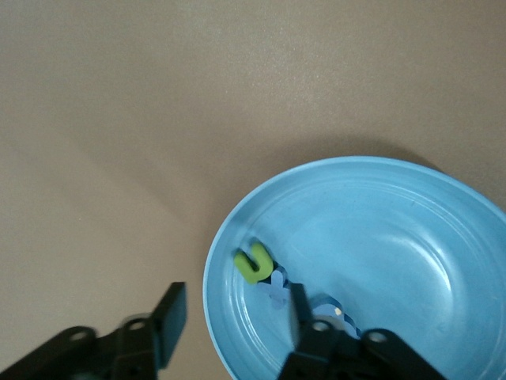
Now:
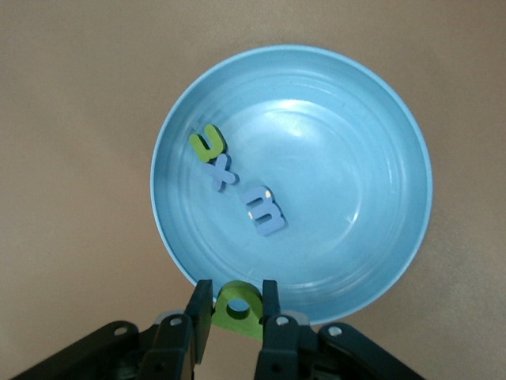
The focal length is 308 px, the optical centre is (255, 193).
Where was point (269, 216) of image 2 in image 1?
hidden
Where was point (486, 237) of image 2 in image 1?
out of view
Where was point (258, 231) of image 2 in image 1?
hidden
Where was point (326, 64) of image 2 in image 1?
[390, 169]
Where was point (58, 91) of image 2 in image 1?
[92, 215]
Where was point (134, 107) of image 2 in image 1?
[171, 224]
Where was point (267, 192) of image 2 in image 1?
[337, 310]
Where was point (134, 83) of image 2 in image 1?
[168, 200]
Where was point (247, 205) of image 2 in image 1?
hidden
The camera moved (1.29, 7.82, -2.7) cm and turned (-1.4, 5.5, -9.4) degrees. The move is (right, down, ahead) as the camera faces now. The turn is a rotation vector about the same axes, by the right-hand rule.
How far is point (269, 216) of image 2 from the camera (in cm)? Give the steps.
Same point in image 1: hidden, so can't triangulate
Depth by eye ~ 24.1 cm
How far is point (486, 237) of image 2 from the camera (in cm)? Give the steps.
Same point in image 1: out of view, so can't triangulate
Depth by eye ~ 21.6 cm
